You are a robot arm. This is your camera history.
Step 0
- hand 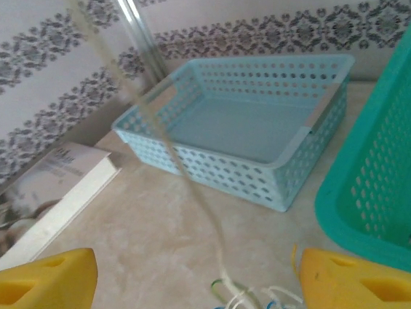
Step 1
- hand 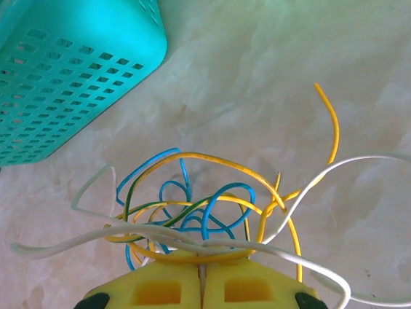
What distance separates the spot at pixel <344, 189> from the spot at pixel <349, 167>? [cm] 1.0 centimeters.
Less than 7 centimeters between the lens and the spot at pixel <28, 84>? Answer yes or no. No.
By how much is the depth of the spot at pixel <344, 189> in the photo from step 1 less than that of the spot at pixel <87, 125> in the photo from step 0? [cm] 52.3 centimeters.
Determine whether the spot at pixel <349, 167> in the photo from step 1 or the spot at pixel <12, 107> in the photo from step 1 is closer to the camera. The spot at pixel <349, 167> in the photo from step 1.
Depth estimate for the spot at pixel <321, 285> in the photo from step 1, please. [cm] 12.4 centimeters.
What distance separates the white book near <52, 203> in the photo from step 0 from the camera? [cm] 42.0 centimeters.
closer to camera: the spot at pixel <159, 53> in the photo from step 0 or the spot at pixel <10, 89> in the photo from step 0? The spot at pixel <10, 89> in the photo from step 0.
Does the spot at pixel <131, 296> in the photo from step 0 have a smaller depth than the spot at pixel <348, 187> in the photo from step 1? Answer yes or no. No.
